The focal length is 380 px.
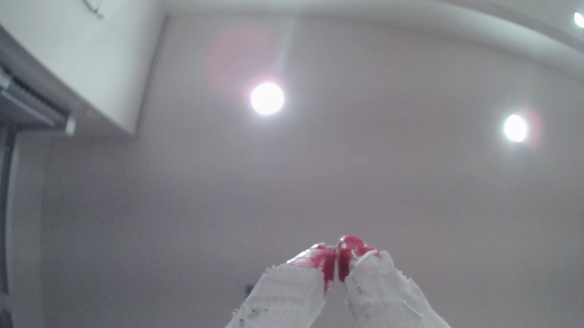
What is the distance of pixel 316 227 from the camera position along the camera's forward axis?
0.835 m

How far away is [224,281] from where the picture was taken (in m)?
0.811

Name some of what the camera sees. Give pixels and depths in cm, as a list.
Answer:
- lit ceiling [379,173]: 85.8 cm

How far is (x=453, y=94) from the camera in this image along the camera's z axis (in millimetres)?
894

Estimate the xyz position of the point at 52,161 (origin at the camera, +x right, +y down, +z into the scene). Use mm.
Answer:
(-747, -30, 856)

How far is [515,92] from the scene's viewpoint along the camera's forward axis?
2.947 feet

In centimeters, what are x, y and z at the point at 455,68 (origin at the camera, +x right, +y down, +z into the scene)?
(39.9, -28.0, 90.6)

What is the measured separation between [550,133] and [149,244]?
1139 mm

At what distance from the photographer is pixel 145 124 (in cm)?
87.1

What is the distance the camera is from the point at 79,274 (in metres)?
0.803

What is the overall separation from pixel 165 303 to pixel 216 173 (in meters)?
0.346

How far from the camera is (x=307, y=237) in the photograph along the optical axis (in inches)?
32.72

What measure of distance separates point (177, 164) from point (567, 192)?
109.5 cm

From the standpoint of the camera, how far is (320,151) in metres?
0.866

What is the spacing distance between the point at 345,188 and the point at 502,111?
0.495 m
